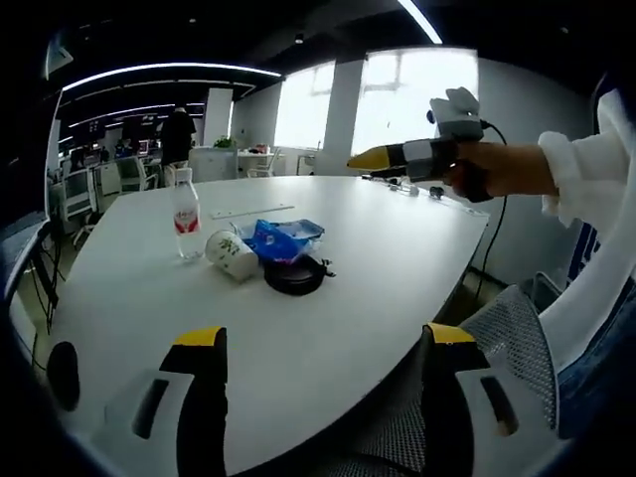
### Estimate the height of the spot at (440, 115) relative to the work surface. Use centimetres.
Its height is 29.6 centimeters.

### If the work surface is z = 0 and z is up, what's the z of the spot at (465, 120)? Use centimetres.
Its height is 29.8 centimeters.

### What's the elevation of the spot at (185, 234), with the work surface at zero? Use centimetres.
Its height is 6.0 centimeters.

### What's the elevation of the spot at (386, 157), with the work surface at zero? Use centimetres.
Its height is 22.3 centimeters.

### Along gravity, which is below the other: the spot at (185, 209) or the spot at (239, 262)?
The spot at (239, 262) is lower.

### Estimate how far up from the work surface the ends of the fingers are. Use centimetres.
I'd estimate 12.6 centimeters.

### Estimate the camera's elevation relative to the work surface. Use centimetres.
The camera is at 22.3 centimeters.

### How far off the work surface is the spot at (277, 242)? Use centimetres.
Its height is 3.5 centimeters.

